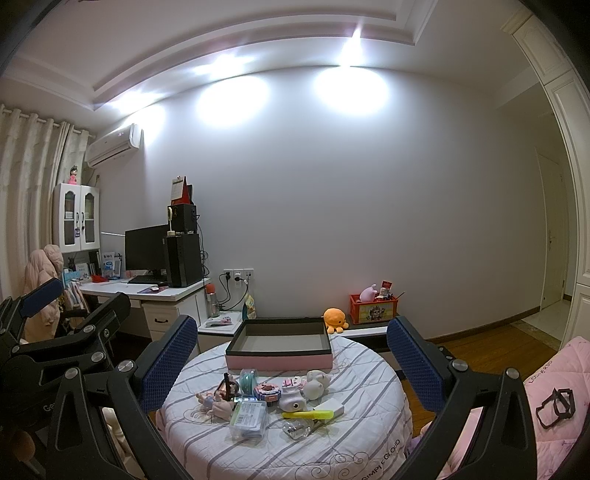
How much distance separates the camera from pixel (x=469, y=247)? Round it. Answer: 1.5 metres.
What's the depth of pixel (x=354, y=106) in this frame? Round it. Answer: 1.5 metres.
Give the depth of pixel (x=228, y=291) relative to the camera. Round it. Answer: 1.7 metres.
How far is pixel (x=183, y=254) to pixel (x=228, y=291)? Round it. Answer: 0.5 metres.
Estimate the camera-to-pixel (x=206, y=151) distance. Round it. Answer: 1.7 metres.
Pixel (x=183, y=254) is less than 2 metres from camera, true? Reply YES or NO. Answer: YES.
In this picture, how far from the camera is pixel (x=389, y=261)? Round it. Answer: 1.6 metres.
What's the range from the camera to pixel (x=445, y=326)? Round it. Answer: 1.6 metres.
